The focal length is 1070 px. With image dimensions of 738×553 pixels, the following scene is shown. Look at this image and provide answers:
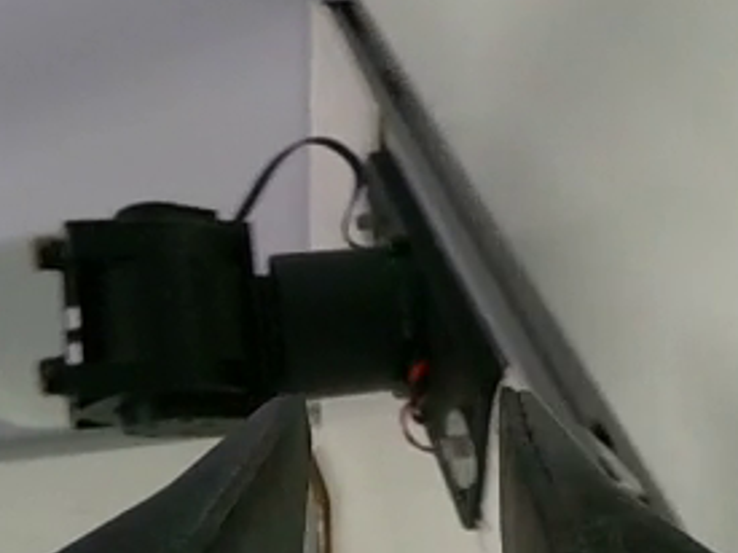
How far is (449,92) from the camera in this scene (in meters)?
0.40

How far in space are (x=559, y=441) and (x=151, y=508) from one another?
0.05m

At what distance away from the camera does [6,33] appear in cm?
64.6

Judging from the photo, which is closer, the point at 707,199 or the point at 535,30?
the point at 707,199

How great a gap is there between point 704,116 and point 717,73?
0.01 metres

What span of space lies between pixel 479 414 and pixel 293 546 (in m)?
0.25

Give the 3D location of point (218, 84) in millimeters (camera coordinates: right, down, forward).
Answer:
(-95, -122, 685)

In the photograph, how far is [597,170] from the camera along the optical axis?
0.877 ft

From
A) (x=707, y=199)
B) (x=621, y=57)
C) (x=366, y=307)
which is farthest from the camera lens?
(x=366, y=307)

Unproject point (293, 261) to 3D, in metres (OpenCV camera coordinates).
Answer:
(-0.030, -0.006, 0.437)

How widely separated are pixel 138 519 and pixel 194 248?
31.5 cm

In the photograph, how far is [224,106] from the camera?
27.32 inches

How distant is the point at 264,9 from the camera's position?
0.66 metres

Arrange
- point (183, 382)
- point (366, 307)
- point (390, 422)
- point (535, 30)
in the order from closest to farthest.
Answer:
point (535, 30) < point (183, 382) < point (366, 307) < point (390, 422)

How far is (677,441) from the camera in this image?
0.23 metres

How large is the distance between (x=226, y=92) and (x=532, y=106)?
0.41 m

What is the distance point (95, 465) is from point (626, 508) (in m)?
0.81

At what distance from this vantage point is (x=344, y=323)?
42.7 cm

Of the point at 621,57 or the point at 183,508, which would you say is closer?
the point at 183,508

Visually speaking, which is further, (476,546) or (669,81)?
(476,546)

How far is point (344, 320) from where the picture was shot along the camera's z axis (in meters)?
0.43

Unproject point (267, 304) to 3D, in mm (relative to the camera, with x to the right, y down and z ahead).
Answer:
(-40, 11, 424)

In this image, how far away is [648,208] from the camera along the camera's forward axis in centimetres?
24.1
